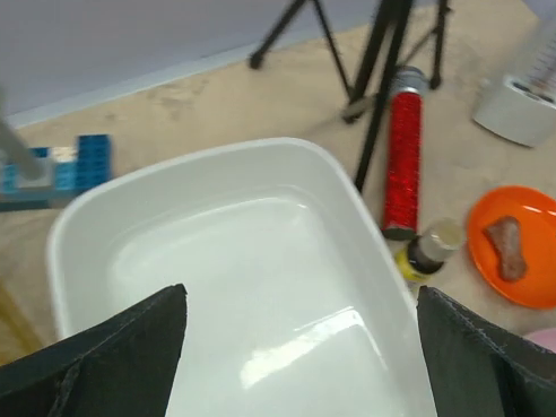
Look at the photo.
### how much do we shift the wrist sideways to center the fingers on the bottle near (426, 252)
Right 9.1 centimeters.

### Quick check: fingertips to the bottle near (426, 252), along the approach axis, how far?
13.9 centimeters.

